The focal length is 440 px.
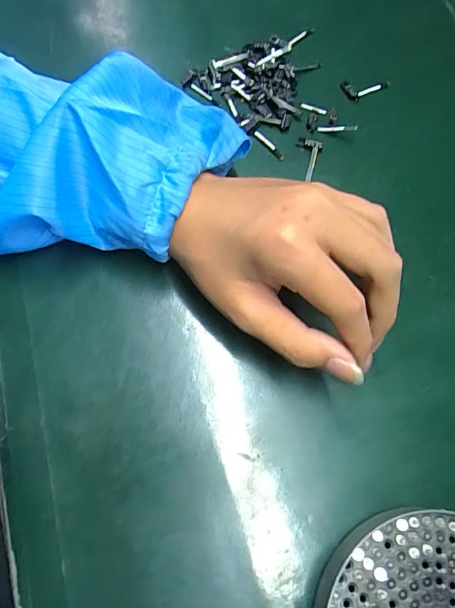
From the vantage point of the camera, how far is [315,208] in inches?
7.78

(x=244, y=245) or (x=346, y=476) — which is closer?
(x=244, y=245)

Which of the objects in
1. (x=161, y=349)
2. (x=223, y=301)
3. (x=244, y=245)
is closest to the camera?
(x=244, y=245)

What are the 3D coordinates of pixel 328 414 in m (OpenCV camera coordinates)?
(0.056, 0.061, 0.244)

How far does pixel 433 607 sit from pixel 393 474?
6.0 centimetres

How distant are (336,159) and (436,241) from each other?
0.289 feet

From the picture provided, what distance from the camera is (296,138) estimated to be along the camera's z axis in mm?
308

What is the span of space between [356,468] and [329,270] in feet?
0.366

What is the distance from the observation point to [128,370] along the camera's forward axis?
9.74 inches

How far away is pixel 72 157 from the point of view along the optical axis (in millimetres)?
225

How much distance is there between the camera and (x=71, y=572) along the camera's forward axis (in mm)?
211

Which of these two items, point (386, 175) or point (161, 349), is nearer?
point (161, 349)

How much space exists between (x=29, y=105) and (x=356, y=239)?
0.186 metres

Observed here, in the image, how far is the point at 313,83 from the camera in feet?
1.074

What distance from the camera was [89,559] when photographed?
214 millimetres

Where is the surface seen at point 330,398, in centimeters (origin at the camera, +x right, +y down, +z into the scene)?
(5.8, 5.3, 24.6)

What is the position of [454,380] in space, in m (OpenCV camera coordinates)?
(0.129, 0.044, 0.251)

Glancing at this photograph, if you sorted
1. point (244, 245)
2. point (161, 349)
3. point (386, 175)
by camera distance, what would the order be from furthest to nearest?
point (386, 175), point (161, 349), point (244, 245)

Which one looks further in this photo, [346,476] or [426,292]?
[426,292]

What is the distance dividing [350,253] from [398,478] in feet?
0.405

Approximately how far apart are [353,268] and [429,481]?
0.402ft

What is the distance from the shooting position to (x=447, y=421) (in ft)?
0.797

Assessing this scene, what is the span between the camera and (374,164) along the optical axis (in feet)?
1.017
